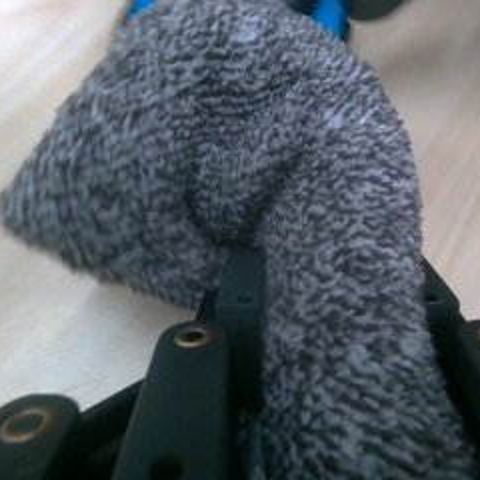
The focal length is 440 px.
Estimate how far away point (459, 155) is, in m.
0.15
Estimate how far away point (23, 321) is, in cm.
11.3
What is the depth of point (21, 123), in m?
0.13
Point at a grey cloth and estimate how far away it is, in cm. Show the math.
Pixel: (227, 139)
Edge pixels: (100, 64), (444, 390)
Apparent span = sqrt((444 - 100)^2 + (390 - 64)^2) = 474 px
Actual span ≈ 8.0 cm
Depth = focal length * actual span / apparent span = 440 * 8.0 / 474 = 7.4 cm
